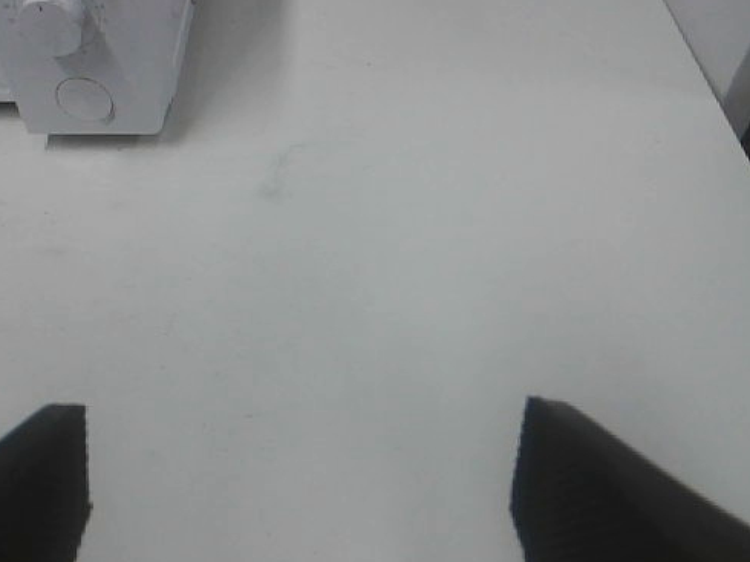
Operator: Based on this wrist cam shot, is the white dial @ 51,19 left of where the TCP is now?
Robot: yes
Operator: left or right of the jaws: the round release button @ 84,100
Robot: left
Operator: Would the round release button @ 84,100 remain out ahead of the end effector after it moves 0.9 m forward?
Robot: no
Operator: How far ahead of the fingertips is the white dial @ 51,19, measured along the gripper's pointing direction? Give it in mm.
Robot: ~359 mm
